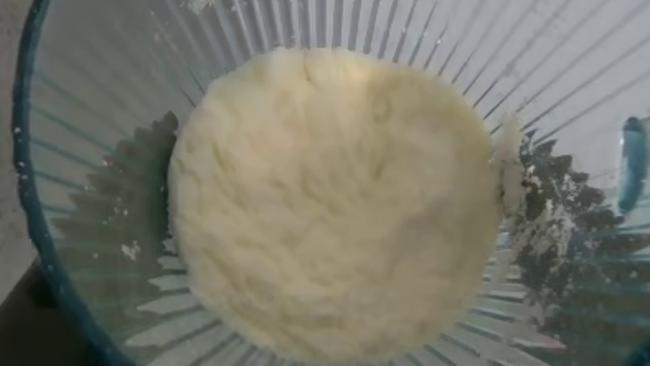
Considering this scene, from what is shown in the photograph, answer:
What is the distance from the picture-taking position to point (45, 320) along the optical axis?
0.073 metres

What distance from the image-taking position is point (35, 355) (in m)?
0.069

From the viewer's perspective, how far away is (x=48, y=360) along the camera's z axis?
69 millimetres

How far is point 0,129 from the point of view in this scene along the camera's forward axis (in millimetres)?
213

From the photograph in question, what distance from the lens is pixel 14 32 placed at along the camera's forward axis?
20.9 centimetres

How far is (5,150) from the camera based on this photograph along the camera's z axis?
0.711 ft

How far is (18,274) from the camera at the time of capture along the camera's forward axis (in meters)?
0.234

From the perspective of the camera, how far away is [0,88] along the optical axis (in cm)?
20.9

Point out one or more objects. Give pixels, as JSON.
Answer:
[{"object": "cup", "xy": [378, 18]}]
